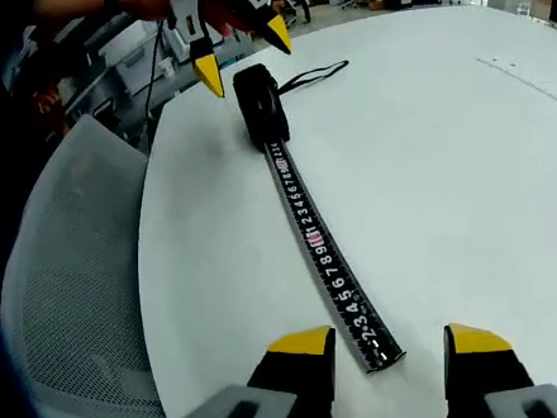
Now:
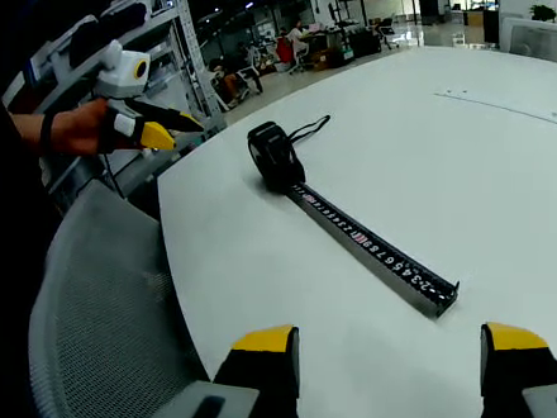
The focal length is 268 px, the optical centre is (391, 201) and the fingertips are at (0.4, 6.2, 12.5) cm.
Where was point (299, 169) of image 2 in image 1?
[282, 123]
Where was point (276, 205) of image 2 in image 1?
[251, 167]
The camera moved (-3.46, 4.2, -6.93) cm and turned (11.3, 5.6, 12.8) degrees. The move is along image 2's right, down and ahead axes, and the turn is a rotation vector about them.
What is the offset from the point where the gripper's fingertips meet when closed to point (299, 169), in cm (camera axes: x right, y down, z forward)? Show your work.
In image 1: (282, 123)
Lens distortion: too large to triangulate
Depth by eye ≈ 33.5 cm
Right of the camera ≈ -12.1 cm
Down from the camera ≈ -4.3 cm
From the fingertips = (right, down, depth) - fingertips = (-12.1, -4.3, 33.5) - (0.4, 6.2, 12.5) = (-12.5, -10.5, 21.0) cm
If I closed now, would that point be between the fingertips? no
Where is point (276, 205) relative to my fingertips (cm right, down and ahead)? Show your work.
In image 1: (251, 167)
Lens distortion: too large to triangulate
Depth by eye ≈ 32.3 cm
Right of the camera ≈ -14.9 cm
Down from the camera ≈ 0.5 cm
From the fingertips = (right, down, depth) - fingertips = (-14.9, 0.5, 32.3) - (0.4, 6.2, 12.5) = (-15.3, -5.7, 19.8) cm
If I closed now, would that point be between the fingertips? no
